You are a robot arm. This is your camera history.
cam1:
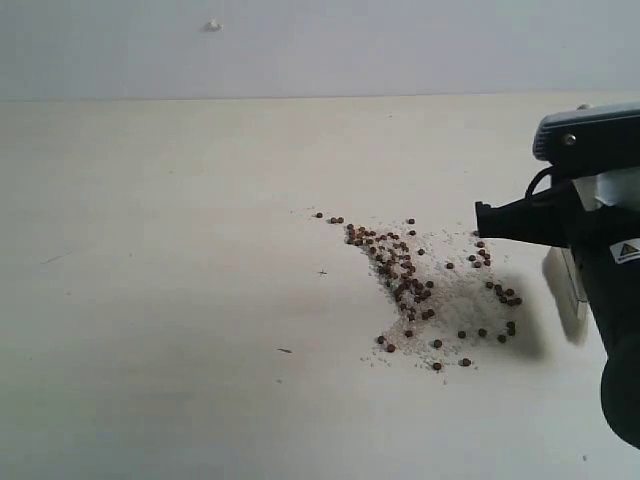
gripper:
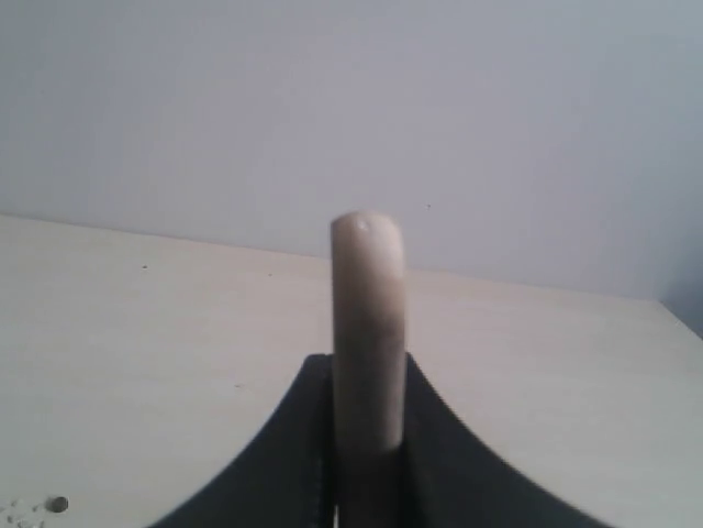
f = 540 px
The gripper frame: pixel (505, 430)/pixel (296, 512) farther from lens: pixel (505, 430)
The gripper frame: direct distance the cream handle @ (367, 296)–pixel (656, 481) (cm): 42.8
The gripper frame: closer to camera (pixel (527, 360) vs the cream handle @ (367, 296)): cream handle @ (367, 296)
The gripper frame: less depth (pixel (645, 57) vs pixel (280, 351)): pixel (280, 351)
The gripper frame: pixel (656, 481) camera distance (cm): 40.2
